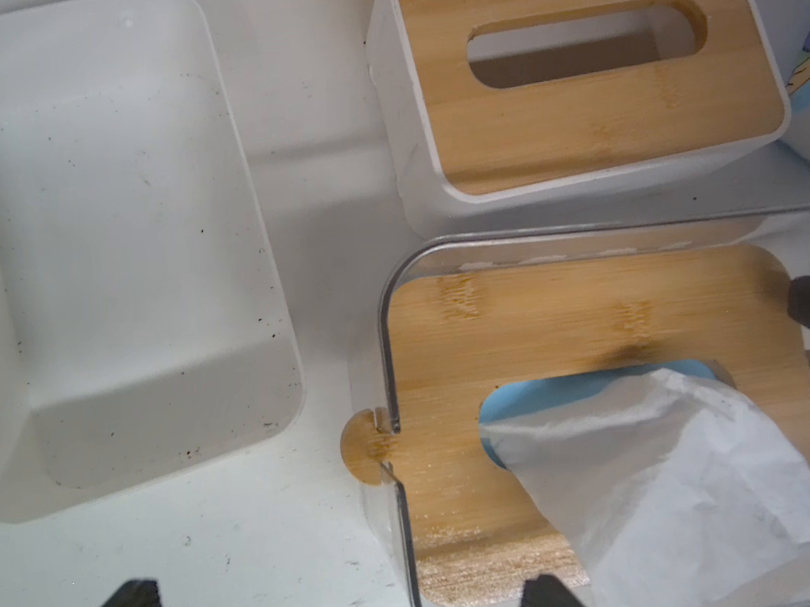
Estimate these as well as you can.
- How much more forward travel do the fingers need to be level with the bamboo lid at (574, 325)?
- Estimated 10.7 cm.
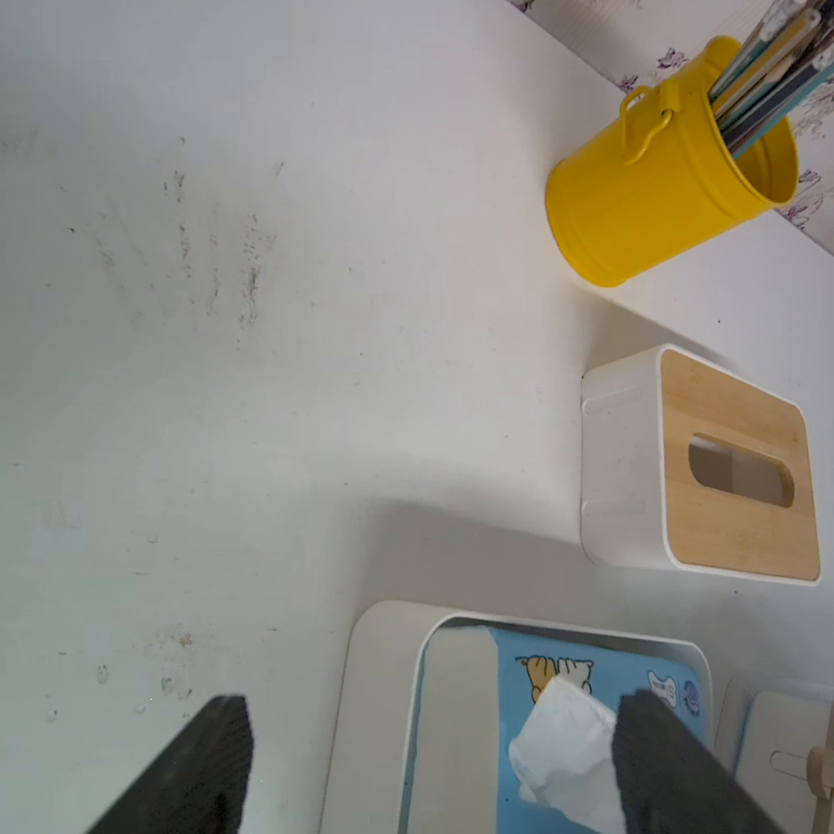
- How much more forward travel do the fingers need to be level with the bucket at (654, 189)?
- Estimated 26.5 cm.
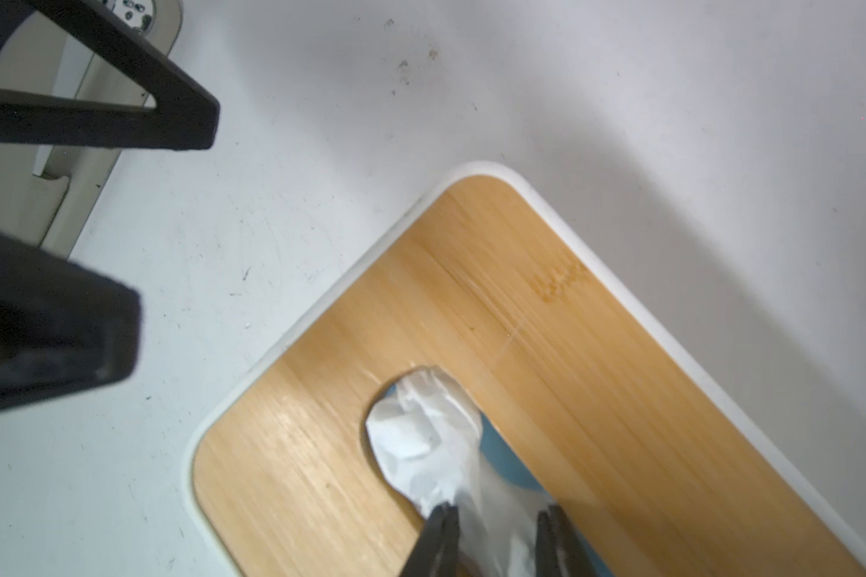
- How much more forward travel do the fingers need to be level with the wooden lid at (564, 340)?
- Estimated 1.8 cm.
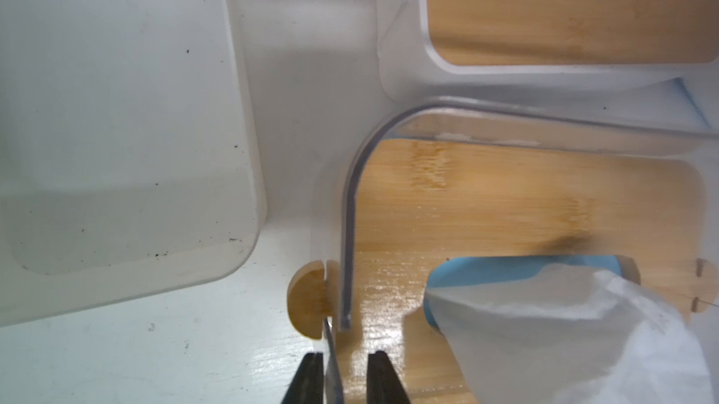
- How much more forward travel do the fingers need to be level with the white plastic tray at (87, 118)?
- Estimated 8.6 cm.
